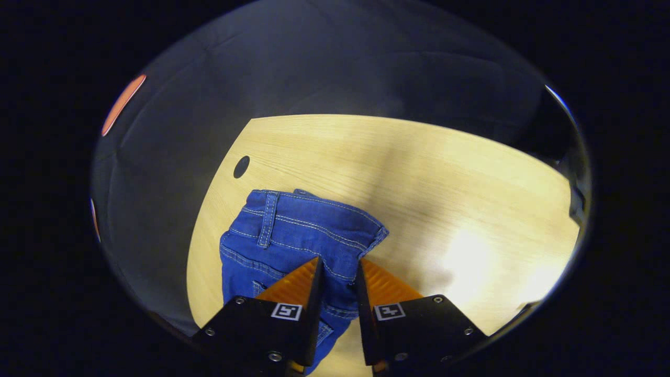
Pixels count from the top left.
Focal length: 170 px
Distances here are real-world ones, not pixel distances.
As the crow flies, the spot at pixel x=357, y=256 to the spot at pixel x=247, y=237 is twelve centimetres.
The range from the camera to the spot at pixel x=281, y=173 is twenty-two centimetres.
The spot at pixel x=247, y=237 is at a depth of sixteen centimetres.
From the lens, the spot at pixel x=406, y=184 is about fourteen centimetres away.
